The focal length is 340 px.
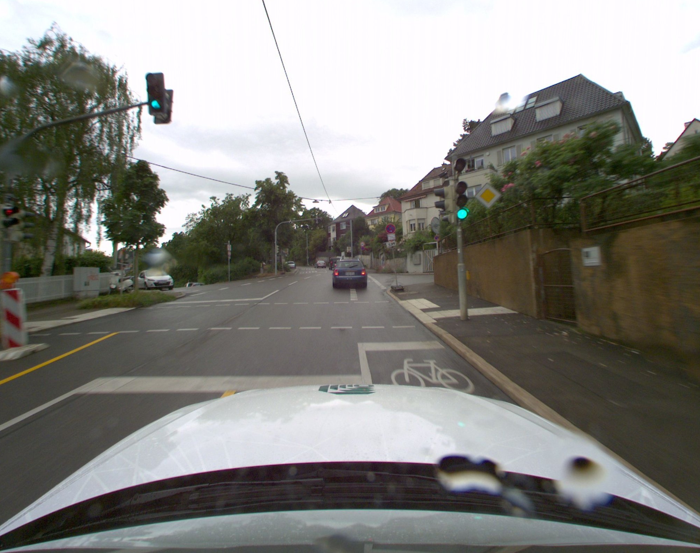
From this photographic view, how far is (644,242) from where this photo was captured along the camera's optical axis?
183 inches

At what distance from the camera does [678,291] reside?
426 centimetres

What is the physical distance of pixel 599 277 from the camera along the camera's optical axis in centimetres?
553

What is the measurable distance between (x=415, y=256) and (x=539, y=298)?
2296cm

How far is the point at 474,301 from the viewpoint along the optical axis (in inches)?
383

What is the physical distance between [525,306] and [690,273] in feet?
12.5

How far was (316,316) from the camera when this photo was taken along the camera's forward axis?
28.9ft

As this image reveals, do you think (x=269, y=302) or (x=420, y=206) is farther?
(x=420, y=206)

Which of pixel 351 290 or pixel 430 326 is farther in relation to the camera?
pixel 351 290

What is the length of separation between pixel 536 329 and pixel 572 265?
1.29 meters

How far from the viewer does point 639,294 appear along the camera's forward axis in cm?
482

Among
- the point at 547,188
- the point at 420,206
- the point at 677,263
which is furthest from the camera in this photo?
the point at 420,206

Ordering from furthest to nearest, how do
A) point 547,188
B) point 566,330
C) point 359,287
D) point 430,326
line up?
point 359,287 > point 547,188 > point 430,326 > point 566,330

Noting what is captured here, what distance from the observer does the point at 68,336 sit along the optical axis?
24.2ft

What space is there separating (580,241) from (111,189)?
17416 mm

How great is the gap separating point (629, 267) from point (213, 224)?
123 ft

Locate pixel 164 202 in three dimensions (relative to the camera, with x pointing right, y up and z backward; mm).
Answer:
(-7818, 3084, -13907)

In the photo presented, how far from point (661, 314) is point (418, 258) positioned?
84.0 feet

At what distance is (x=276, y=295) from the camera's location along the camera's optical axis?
45.5ft

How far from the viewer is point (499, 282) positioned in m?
9.02

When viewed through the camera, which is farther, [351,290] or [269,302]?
[351,290]

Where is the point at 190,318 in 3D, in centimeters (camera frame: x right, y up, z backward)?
(-430, -110, -908)

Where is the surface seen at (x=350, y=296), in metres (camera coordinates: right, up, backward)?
(-0.01, -0.73, -12.83)
